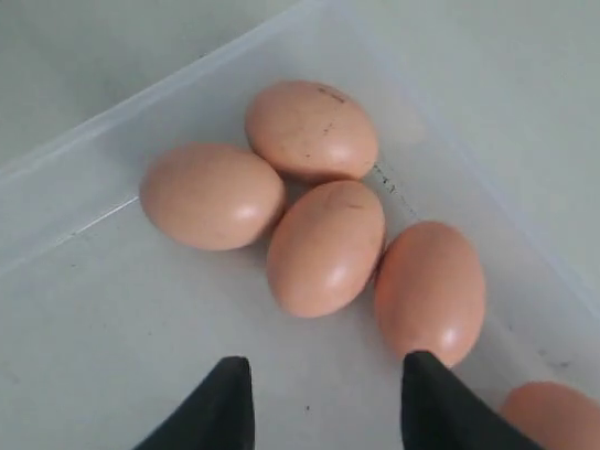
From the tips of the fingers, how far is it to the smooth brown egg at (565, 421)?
That's about 11 centimeters.
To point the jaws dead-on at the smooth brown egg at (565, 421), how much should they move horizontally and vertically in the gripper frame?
It's 8 centimeters right and 5 centimeters down in the gripper's frame.
